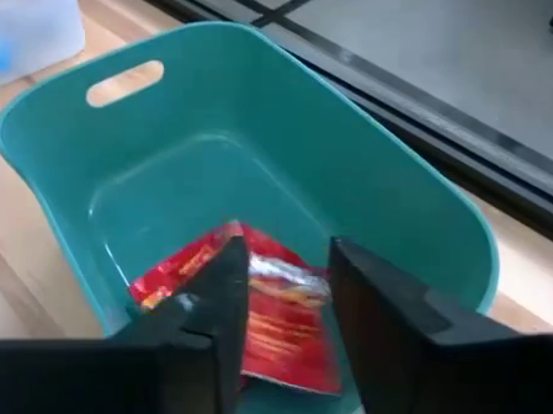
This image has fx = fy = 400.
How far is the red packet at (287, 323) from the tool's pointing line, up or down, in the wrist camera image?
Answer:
66 mm down.
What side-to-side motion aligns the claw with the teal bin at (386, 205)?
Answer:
51 mm to the right.
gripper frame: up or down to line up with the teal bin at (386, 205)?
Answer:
Down.
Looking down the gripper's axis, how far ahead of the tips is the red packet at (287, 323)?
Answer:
55 mm.
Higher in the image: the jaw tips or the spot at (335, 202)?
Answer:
The spot at (335, 202).
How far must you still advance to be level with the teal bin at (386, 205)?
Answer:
87 mm.
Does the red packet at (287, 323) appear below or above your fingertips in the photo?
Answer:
Below.
